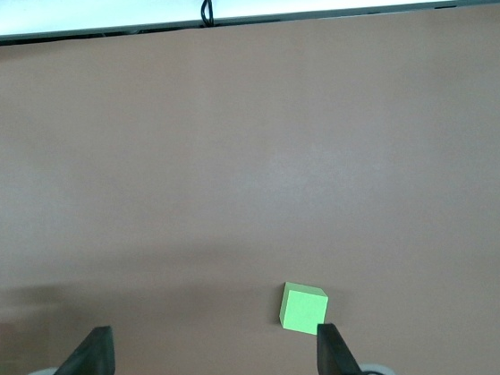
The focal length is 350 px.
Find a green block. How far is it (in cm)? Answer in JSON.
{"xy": [303, 307], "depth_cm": 52.7}
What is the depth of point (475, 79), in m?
0.576
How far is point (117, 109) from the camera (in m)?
0.597
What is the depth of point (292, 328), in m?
0.528
